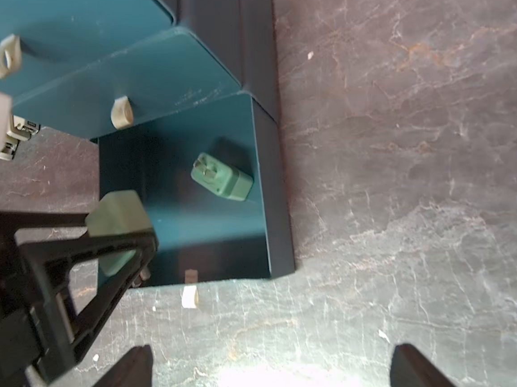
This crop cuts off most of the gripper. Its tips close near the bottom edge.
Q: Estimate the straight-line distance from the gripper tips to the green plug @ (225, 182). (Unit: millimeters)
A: About 183 mm straight-line.
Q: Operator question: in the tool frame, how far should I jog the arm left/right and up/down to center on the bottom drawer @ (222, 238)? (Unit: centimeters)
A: Move the gripper 4.7 cm to the left and 8.9 cm down.
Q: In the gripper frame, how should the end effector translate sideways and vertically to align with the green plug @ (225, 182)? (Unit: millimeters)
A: The in-plane displacement from the gripper axis to the green plug @ (225, 182) amounts to 38 mm to the left and 22 mm down.
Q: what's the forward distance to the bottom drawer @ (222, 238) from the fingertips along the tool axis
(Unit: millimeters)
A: 195 mm or so.
